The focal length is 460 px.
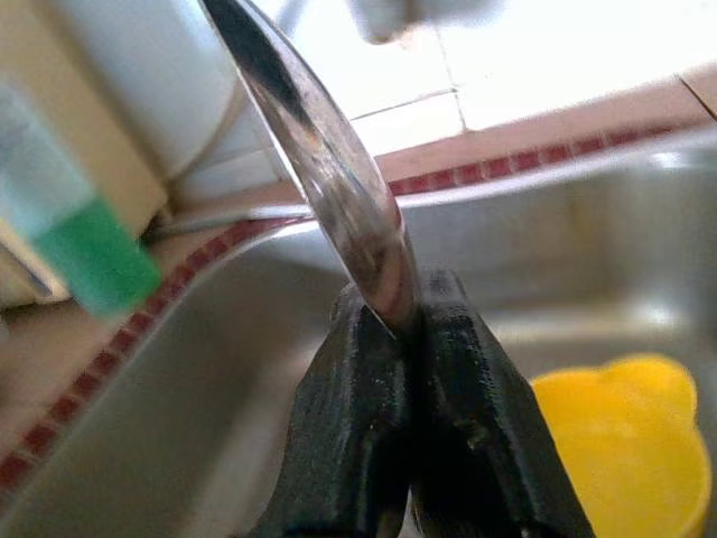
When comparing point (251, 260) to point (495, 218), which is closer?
point (495, 218)

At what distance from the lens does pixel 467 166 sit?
1.070 feet

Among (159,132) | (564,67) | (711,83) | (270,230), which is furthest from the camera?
(159,132)

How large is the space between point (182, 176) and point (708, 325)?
1.543ft

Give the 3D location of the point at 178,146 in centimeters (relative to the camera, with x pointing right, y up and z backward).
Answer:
(-18.2, 11.8, -45.1)

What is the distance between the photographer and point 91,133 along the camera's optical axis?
0.400m

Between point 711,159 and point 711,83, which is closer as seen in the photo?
point 711,159

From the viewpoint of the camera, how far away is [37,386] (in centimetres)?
29.6

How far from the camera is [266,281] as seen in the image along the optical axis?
39.4 centimetres

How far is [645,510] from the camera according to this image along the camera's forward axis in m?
0.214

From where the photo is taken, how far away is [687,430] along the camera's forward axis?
0.233 meters

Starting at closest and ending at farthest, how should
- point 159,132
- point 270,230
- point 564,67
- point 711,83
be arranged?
point 711,83 → point 564,67 → point 270,230 → point 159,132

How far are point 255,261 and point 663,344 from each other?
311mm

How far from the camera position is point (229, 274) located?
383 millimetres

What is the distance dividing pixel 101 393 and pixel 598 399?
1.032 ft

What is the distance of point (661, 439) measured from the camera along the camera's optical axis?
23.4 centimetres

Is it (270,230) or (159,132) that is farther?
(159,132)

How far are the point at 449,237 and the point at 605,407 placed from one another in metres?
0.147

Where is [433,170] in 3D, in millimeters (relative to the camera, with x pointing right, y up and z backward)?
(56, 71, -342)

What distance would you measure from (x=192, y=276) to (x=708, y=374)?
0.371 meters

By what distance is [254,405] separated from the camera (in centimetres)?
40.3

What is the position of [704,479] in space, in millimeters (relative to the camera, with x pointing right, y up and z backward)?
(165, -103, -214)

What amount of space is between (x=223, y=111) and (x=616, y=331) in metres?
0.374
